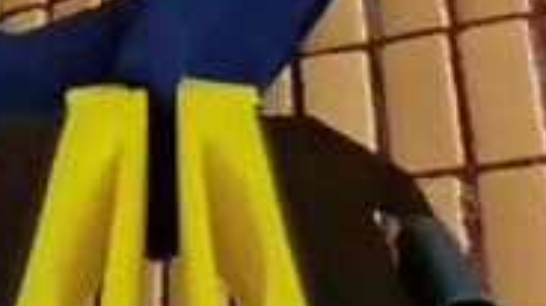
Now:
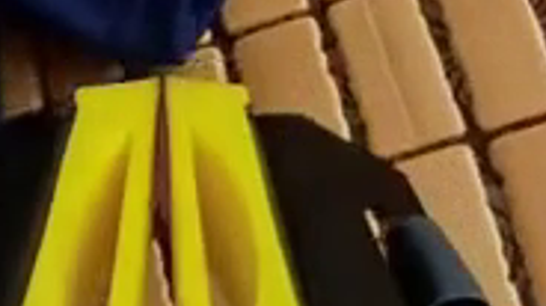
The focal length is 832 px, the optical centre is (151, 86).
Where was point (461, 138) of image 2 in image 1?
out of view
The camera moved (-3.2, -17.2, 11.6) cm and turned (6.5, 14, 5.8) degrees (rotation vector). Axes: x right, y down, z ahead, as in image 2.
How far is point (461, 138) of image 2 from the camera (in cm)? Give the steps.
Match in image 1: out of view, so can't triangulate
Depth by eye ≈ 17.9 cm
